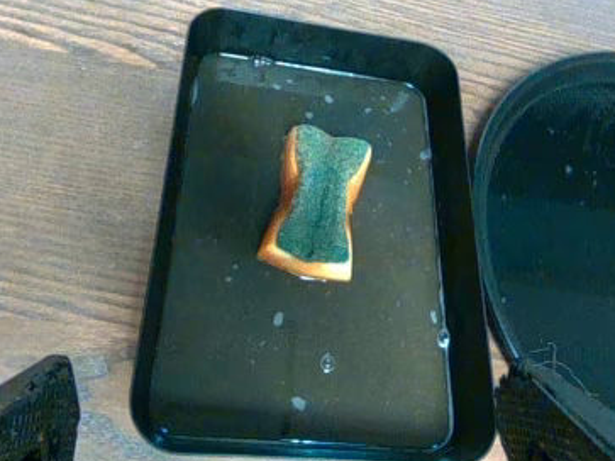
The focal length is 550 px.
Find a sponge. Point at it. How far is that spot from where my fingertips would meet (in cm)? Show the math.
Where the fingertips would meet: pixel (284, 387), depth: about 9.5 cm
Sponge: pixel (305, 248), depth: about 31.6 cm
Ahead = object depth - fingertip depth = 31.6 - 9.5 = 22.1 cm
Right of the fingertips: about 1.0 cm
Down from the fingertips: about -0.2 cm
Total distance = sqrt(ahead^2 + right^2 + down^2) = sqrt(22.1^2 + 1.0^2 + (-0.2)^2) = 22.1 cm
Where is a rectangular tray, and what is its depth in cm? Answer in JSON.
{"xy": [293, 368], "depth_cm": 31.1}
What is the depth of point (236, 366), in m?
0.305
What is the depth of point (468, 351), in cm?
31.9
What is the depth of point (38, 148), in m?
0.339
